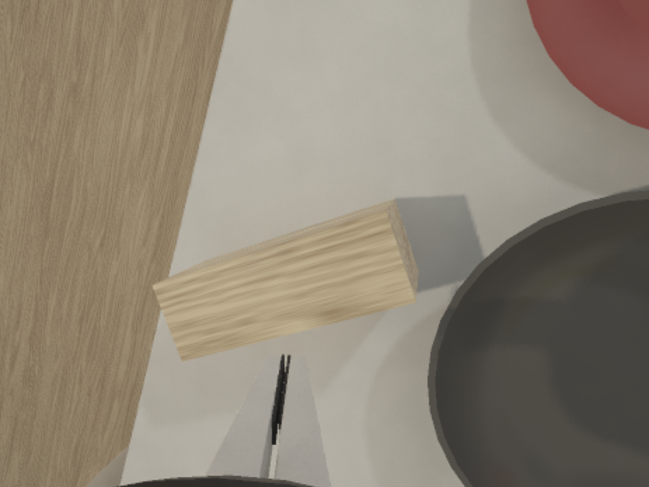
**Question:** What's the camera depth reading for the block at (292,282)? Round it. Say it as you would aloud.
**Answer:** seventeen centimetres

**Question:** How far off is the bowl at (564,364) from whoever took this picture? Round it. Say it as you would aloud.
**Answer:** nineteen centimetres

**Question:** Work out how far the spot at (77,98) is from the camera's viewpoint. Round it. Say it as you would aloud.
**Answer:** one hundred fifteen centimetres

